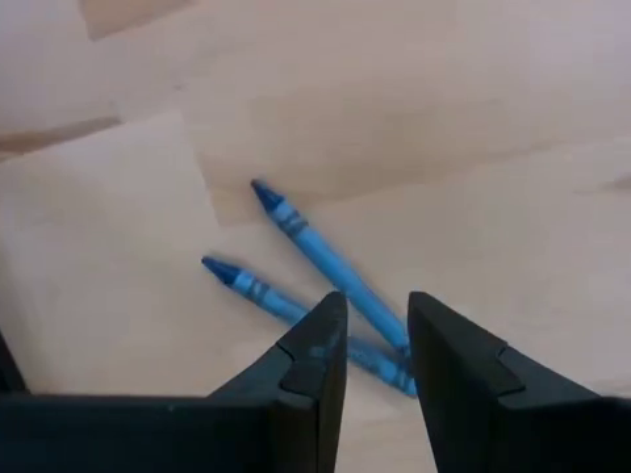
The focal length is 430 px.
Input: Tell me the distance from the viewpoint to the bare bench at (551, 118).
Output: around 13.8 centimetres
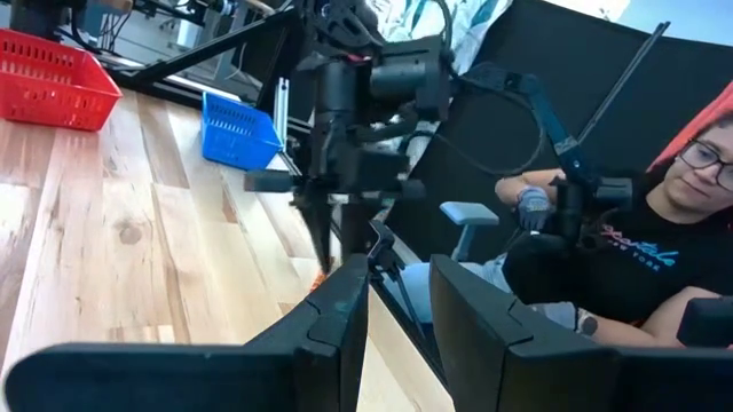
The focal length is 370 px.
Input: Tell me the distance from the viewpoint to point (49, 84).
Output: around 38.9 centimetres
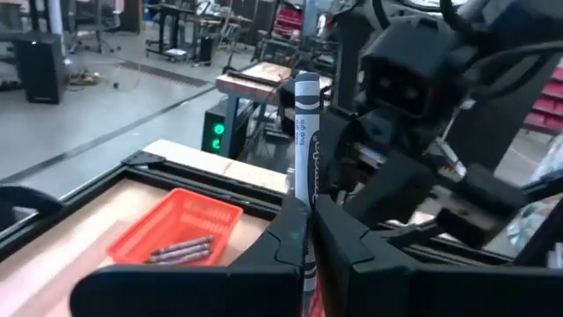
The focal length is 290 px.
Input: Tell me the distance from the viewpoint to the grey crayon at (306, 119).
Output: around 9.6 centimetres
